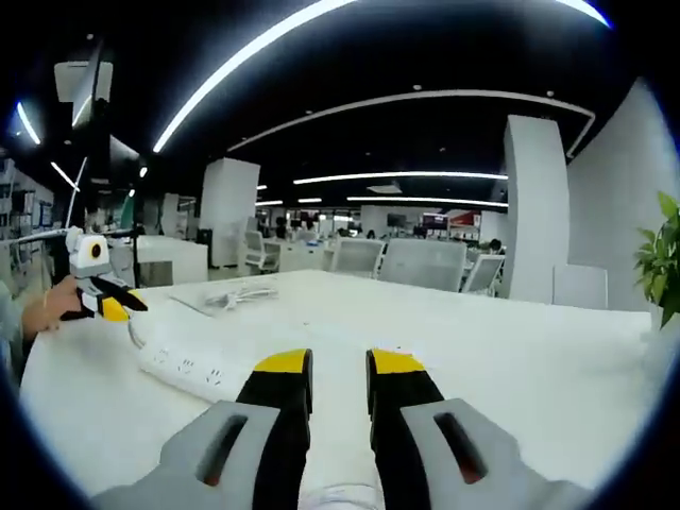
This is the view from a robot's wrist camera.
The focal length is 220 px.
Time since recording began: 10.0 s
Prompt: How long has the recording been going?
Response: 10.0 seconds

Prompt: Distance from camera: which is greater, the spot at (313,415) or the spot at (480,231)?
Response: My answer is the spot at (480,231).

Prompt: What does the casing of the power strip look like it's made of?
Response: White plastic

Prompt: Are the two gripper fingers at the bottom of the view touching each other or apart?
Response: They are apart, with a gap between them.

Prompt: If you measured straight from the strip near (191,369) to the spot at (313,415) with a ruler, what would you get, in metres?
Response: Just about 0.16 m.

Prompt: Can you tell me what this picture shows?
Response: It's a fisheye view over a large white table in an open office, with a gripper's black and yellow fingers in front, a power strip and a cable on the table, a hand holding another gripper-like device at the left, and chairs and pillars behind.

